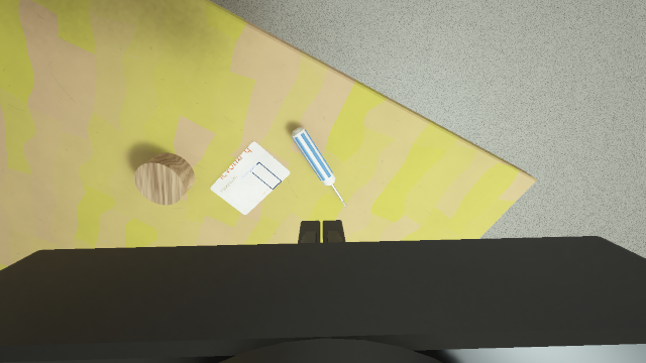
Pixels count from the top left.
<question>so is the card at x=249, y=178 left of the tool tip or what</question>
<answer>yep</answer>
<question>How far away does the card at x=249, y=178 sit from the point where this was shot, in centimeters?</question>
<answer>roughly 31.9 cm</answer>
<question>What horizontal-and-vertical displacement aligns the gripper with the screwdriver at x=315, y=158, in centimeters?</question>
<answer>left 0.5 cm, then up 0.9 cm</answer>
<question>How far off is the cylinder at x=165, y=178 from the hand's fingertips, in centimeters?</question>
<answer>roughly 21.9 cm</answer>
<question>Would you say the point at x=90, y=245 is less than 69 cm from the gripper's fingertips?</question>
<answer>yep</answer>
